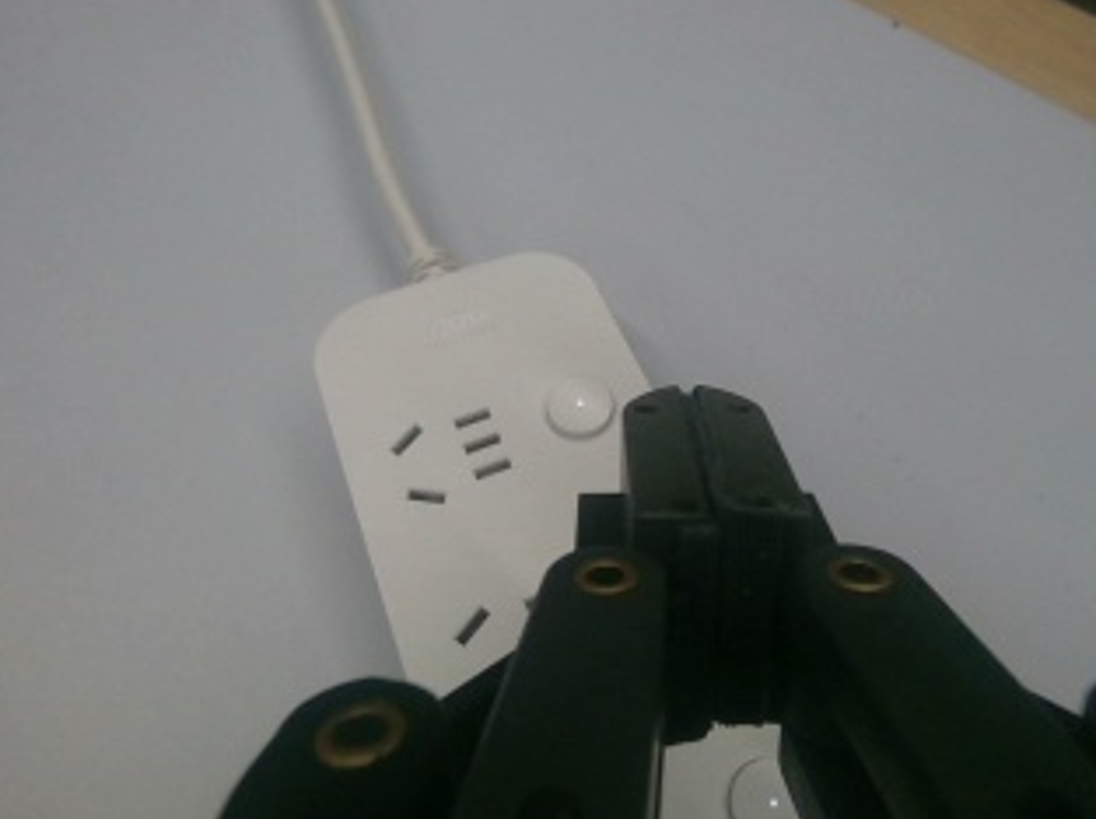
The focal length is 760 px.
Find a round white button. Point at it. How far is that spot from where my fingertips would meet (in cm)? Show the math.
Where the fingertips would meet: at (664, 446), depth ≈ 11.2 cm
Round white button: at (583, 404), depth ≈ 16.3 cm
Ahead = object depth - fingertip depth = 16.3 - 11.2 = 5.1 cm
Right of the fingertips ≈ -1.3 cm
Down from the fingertips ≈ -0.6 cm
Total distance = √(ahead² + right² + down²) = √(5.1² + (-1.3)² + (-0.6)²) = 5.3 cm
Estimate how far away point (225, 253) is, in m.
0.218
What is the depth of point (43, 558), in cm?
17.2
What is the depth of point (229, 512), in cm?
18.1
